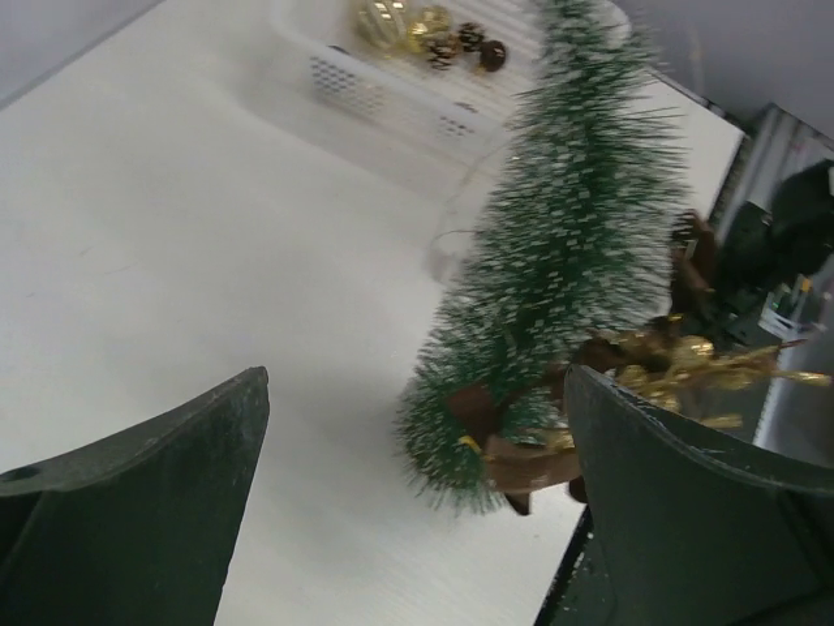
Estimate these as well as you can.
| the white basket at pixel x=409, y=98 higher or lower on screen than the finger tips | higher |
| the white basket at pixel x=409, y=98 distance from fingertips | 41 centimetres |
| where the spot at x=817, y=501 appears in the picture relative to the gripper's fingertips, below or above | below |
